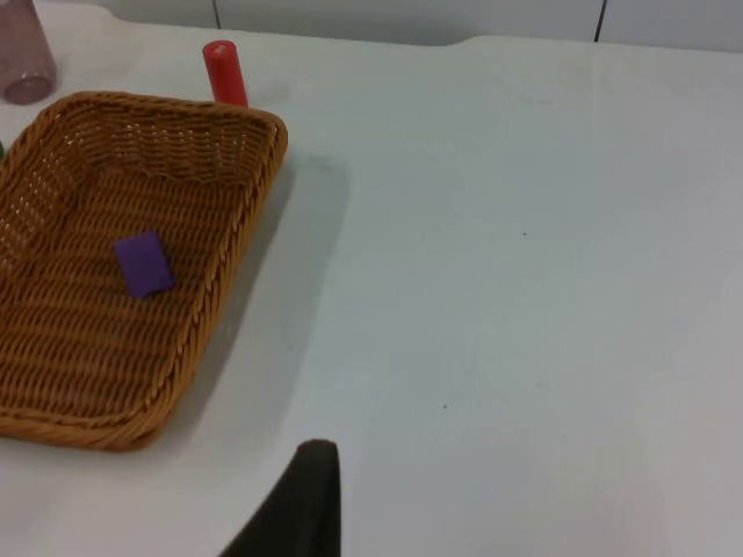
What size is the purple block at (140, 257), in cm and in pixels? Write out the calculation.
True size ≈ 4.3 cm
Edges: (133, 235), (153, 292)
Size in pixels = √((153 - 133)² + (292 - 235)²) = 60 px
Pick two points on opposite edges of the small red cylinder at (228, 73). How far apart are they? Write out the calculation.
True size ≈ 2.7 cm
Edges: (210, 78), (240, 71)
Size in pixels = √((240 - 210)² + (78 - 71)²) = 31 px
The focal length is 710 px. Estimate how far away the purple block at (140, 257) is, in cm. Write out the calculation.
Depth = focal length · true size / size in pixels = 710 · 4.3 / 60 = 50.9 cm
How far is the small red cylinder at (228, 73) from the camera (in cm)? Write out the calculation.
Depth = focal length · true size / size in pixels = 710 · 2.7 / 31 = 61.8 cm
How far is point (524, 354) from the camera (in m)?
0.470
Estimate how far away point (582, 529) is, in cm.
39.1
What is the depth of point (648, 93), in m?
0.674
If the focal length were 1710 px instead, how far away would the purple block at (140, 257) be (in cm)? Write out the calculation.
Depth = focal length · true size / size in pixels = 1710 · 4.3 / 60 = 122.5 cm
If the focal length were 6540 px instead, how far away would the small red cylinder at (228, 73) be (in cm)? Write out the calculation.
Depth = focal length · true size / size in pixels = 6540 · 2.7 / 31 = 569.6 cm
